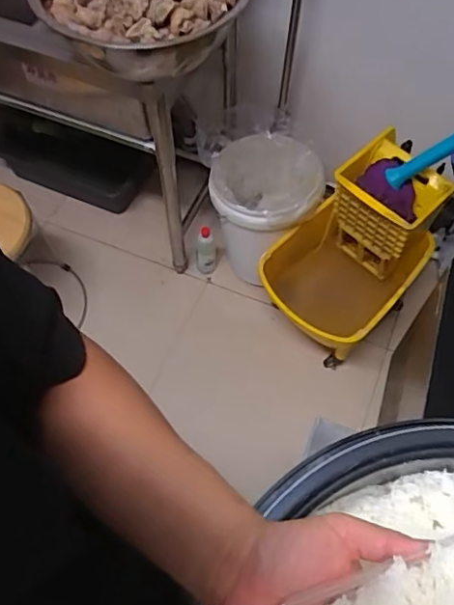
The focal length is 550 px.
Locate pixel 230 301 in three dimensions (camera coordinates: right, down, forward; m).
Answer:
(0.012, -0.003, 1.819)

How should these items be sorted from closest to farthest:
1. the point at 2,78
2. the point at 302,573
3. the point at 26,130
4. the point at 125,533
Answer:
the point at 302,573, the point at 125,533, the point at 2,78, the point at 26,130

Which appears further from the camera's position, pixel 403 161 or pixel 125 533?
pixel 403 161

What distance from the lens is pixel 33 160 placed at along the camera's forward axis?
6.334 feet

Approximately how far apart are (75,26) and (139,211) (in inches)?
38.34

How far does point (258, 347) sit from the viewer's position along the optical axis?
1805 mm

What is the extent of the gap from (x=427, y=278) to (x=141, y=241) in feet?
3.307

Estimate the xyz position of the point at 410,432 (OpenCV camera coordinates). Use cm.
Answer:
(15.1, 10.8, 44.9)

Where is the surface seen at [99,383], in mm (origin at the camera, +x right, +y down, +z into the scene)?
(-91, 58, 400)

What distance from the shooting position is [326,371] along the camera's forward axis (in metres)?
1.699

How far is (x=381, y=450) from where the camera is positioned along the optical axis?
444 millimetres

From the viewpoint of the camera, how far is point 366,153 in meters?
1.336

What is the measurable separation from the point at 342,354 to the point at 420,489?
115.0cm

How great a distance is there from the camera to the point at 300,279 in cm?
188.8

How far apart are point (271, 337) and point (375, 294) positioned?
359 mm

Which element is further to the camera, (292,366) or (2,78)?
(292,366)

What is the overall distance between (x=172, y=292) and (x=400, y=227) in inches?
32.97

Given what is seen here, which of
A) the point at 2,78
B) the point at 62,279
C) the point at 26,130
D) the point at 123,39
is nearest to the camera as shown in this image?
the point at 123,39

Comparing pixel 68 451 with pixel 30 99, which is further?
pixel 30 99

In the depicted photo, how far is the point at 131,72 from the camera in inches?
40.56

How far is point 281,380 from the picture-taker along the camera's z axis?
5.811ft

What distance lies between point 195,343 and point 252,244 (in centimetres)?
39.4

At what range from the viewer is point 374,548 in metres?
0.334
